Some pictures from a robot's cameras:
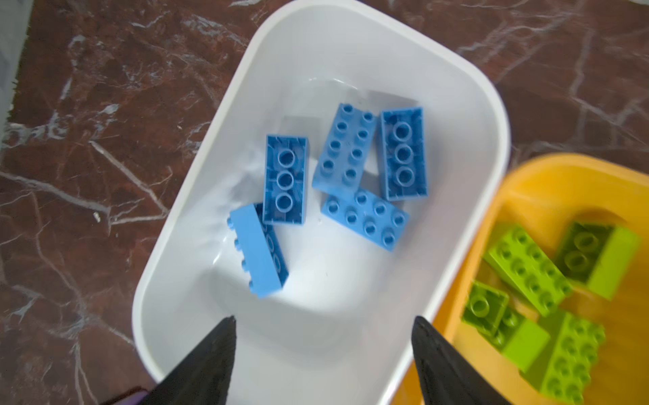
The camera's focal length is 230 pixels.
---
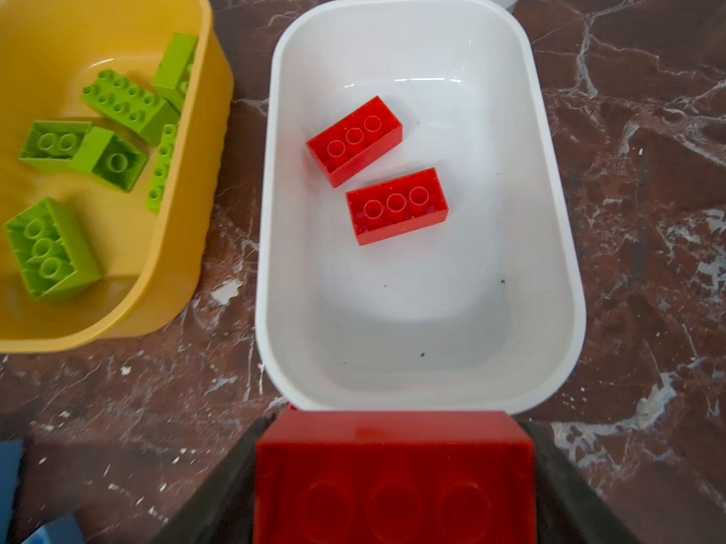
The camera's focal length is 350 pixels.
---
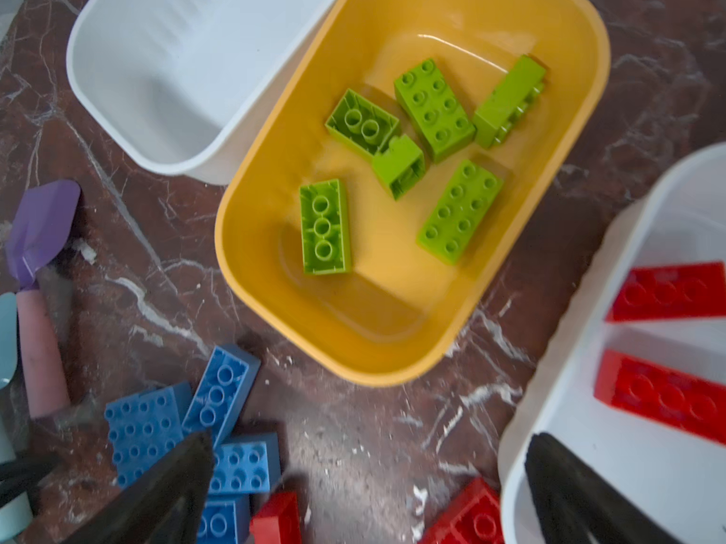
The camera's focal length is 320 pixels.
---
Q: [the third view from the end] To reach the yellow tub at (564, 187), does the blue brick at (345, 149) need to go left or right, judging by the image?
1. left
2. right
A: 2. right
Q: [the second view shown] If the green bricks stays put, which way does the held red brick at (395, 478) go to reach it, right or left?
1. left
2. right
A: 1. left
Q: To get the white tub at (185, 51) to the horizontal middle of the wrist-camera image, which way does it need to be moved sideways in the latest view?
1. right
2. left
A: 1. right
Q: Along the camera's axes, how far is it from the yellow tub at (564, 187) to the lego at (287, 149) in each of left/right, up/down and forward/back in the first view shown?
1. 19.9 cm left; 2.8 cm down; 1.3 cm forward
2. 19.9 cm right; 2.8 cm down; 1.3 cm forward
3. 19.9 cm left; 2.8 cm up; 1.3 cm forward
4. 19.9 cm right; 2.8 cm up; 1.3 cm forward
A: 3. 19.9 cm left; 2.8 cm up; 1.3 cm forward
